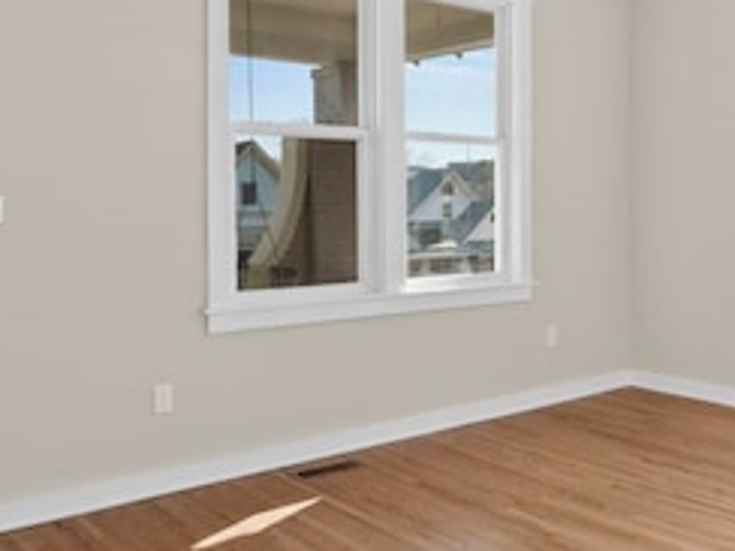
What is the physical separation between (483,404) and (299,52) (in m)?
2.19

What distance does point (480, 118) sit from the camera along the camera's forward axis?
5107 millimetres

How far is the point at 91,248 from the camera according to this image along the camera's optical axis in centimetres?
383

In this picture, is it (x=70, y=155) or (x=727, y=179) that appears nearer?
(x=70, y=155)

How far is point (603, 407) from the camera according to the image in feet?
17.0

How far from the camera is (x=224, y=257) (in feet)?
13.6

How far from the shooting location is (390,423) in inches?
185

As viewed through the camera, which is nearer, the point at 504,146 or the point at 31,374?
the point at 31,374

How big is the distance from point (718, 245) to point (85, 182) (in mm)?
3528

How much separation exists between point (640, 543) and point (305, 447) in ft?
5.84

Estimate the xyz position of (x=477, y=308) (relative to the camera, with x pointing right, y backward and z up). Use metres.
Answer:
(0.65, -5.03, -0.18)

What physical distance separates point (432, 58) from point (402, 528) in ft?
8.53

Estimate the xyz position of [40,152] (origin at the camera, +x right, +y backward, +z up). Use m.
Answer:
(-1.25, -3.70, 0.50)

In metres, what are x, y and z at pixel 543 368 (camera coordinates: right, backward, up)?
(1.10, -5.34, -0.56)

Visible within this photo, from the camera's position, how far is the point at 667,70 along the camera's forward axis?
5333 mm

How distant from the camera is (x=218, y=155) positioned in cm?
409

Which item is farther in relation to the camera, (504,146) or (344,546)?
(504,146)

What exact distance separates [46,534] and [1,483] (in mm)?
268

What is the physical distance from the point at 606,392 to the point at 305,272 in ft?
7.34

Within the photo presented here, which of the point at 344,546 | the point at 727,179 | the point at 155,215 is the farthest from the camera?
the point at 727,179

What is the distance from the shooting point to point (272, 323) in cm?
430

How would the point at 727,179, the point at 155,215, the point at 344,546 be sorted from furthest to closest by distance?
the point at 727,179 → the point at 155,215 → the point at 344,546

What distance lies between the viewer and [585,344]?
555cm
